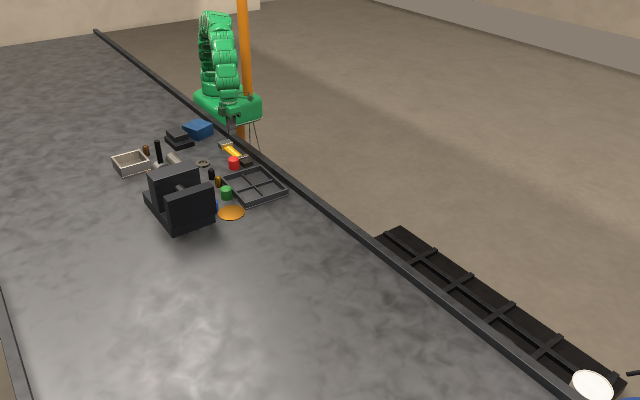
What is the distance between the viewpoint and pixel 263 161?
204.5cm

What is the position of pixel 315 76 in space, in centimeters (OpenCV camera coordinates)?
(-4.9, -134.5, 542.8)

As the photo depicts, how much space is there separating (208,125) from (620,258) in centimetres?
246.9

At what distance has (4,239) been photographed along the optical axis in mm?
1638

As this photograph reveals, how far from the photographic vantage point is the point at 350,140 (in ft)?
13.640

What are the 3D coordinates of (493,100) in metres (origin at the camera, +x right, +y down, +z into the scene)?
(1.719, -0.986, 4.938)

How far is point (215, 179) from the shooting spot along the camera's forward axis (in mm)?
1904

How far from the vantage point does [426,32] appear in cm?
698.4

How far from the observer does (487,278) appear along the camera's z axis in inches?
109.08

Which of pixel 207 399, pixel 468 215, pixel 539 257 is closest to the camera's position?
pixel 207 399

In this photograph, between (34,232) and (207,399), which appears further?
(34,232)

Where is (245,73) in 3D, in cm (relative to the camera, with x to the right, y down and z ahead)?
(-38.1, -64.7, 254.8)

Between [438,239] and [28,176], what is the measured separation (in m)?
2.197

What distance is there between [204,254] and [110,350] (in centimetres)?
41.7

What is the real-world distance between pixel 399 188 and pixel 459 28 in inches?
181.02

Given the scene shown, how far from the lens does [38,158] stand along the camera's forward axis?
209.2 centimetres

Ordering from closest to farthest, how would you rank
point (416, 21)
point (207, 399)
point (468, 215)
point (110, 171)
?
point (207, 399) < point (110, 171) < point (468, 215) < point (416, 21)

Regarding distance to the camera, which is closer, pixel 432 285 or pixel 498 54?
pixel 432 285

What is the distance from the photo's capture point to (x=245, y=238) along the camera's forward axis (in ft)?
5.456

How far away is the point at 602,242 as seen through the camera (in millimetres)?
3059

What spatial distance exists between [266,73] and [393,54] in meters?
1.671

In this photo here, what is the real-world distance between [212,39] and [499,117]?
3.402 meters

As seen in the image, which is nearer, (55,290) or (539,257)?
(55,290)
